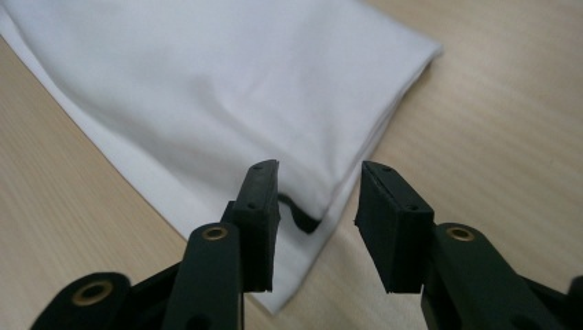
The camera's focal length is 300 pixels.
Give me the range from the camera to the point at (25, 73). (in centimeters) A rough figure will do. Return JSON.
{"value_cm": 21}
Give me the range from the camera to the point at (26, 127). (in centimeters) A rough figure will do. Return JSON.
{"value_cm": 19}
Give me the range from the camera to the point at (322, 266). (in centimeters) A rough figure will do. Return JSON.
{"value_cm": 14}
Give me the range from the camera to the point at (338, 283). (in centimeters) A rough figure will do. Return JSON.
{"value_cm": 13}
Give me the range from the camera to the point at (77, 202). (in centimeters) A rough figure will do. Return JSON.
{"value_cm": 16}
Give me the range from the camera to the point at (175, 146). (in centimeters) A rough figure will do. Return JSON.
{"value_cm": 17}
